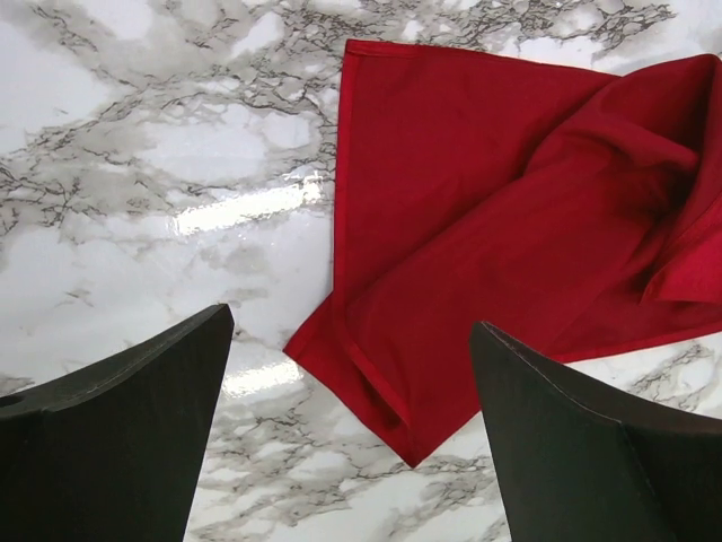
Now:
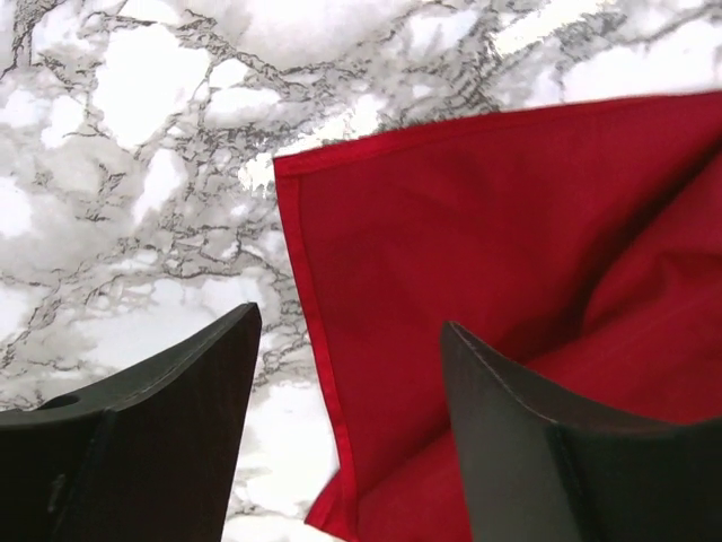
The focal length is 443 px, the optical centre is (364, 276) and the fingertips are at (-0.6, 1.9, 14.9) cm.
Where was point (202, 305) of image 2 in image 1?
[260, 131]
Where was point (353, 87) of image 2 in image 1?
[406, 14]
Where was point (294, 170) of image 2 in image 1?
[359, 51]
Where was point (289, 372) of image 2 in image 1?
[310, 201]
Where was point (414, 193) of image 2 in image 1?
[430, 87]
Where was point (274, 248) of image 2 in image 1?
[328, 101]
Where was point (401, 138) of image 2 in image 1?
[428, 51]
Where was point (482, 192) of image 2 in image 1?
[470, 96]
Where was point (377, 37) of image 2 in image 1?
out of view
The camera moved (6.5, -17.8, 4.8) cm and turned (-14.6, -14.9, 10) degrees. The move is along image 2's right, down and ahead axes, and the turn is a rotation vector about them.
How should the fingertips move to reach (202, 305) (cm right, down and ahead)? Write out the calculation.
Same point in image 1: (260, 131)
Lens distortion: small
With the camera's turn undone = (260, 131) rotated by (14.6, 14.9, -10) degrees = (336, 13)
Parallax in y = 13 - 305 = -292 px
Pixels from centre = 13 - 276 = -263 px
Depth = (focal length * move down - pixels from centre * move ahead) / parallax = (443 * (-17.8) - (-263) * 4.8) / (-292) = (-7885.4 - (-1262.4)) / (-292) = -6623 / (-292) = 22.7 cm
Right of the camera = (x - centre x) * depth / focal length = (202 - 364) * 22.7 / 443 = -8.3 cm
Down from the camera = (y - centre y) * depth / focal length = (305 - 276) * 22.7 / 443 = 1.5 cm
From the fingertips = (right, down, depth) - fingertips = (-8.3, 1.5, 22.7) - (-0.6, 1.9, 14.9) = (-7.7, -0.4, 7.8) cm
Is that point where the fingertips would close? no
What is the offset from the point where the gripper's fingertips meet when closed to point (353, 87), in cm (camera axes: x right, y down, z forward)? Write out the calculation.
Same point in image 1: (406, 14)
Lens distortion: small
With the camera's turn undone = (406, 14) rotated by (14.6, 14.9, -10) degrees = (479, -208)
Parallax in y = -208 - 87 = -295 px
Pixels from centre = -208 - 276 = -484 px
Depth = (focal length * move down - pixels from centre * move ahead) / parallax = (443 * (-17.8) - (-484) * 4.8) / (-295) = (-7885.4 - (-2323.2)) / (-295) = -5562.2 / (-295) = 18.9 cm
Right of the camera = (x - centre x) * depth / focal length = (353 - 364) * 18.9 / 443 = -0.5 cm
Down from the camera = (y - centre y) * depth / focal length = (87 - 276) * 18.9 / 443 = -8.1 cm
From the fingertips = (right, down, depth) - fingertips = (-0.5, -8.1, 18.9) - (-0.6, 1.9, 14.9) = (0.1, -10.0, 4.0) cm
Is that point where the fingertips would close? no
